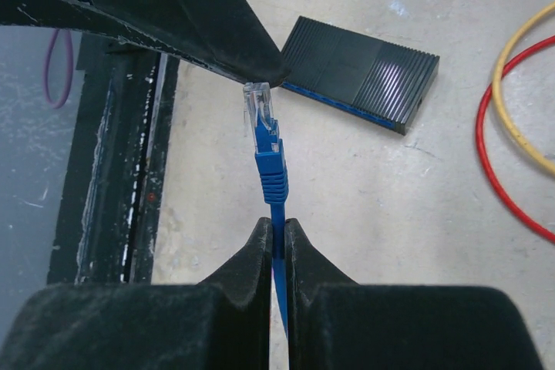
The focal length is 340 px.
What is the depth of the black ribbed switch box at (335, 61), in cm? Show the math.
Real size ≈ 14.0 cm
Opposite edges: (286, 42), (423, 96)
Size in the image = √((423 − 286)² + (96 − 42)²) = 147 px
Depth = focal length × real size ÷ size in the image = 340 × 14.0 ÷ 147 = 32.4 cm
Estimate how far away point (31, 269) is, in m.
0.416
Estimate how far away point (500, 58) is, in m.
0.277
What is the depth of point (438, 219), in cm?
28.3
